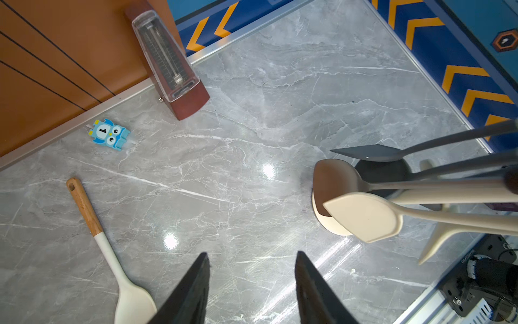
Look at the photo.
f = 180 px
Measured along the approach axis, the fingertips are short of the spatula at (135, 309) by 127 mm.
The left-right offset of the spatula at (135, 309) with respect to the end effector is 227 mm left.
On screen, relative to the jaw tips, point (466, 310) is lower.
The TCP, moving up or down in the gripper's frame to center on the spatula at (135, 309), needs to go 313 mm down.
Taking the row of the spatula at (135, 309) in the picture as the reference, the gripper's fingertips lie above it.
